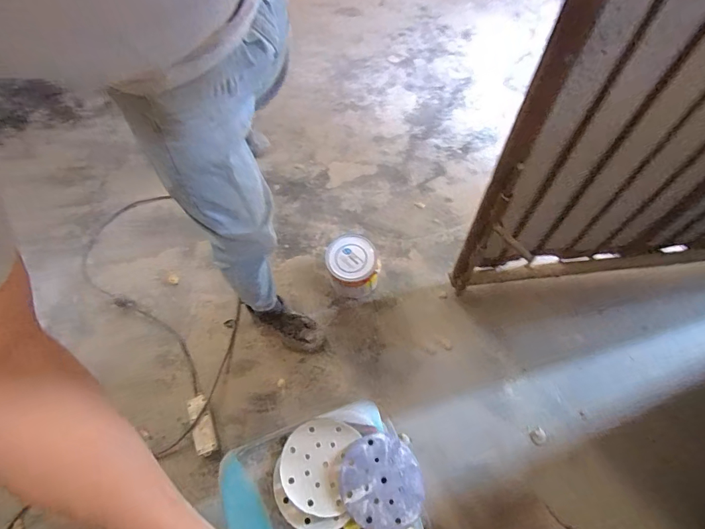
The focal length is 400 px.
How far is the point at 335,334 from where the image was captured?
125.1 centimetres

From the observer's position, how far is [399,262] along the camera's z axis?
136.8 cm

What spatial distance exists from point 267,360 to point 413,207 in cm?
72.4

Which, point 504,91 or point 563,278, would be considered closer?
point 563,278

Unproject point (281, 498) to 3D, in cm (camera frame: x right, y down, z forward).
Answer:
(-11.5, 37.8, 65.4)

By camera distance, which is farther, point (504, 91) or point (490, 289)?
point (504, 91)

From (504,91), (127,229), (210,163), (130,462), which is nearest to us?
(130,462)

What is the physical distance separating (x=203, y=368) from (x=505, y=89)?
158.5 centimetres

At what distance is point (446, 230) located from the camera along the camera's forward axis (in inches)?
55.08

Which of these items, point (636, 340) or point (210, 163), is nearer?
point (210, 163)

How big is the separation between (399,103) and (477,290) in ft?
2.860

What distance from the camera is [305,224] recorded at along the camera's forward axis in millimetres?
1459

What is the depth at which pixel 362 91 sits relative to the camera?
5.636 feet

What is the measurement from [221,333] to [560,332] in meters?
1.046

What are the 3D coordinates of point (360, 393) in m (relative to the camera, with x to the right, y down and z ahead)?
(0.023, 0.381, 1.195)

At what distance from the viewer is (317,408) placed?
1.175 meters

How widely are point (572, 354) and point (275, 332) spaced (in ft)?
2.971

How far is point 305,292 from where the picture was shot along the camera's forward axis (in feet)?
4.318

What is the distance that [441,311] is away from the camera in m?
1.289

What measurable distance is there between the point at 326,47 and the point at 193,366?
1.480 meters

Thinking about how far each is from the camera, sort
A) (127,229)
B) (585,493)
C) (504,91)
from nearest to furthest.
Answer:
(585,493) → (127,229) → (504,91)

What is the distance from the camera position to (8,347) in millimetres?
273

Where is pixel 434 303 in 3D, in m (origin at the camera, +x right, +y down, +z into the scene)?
(0.266, 0.127, 1.301)
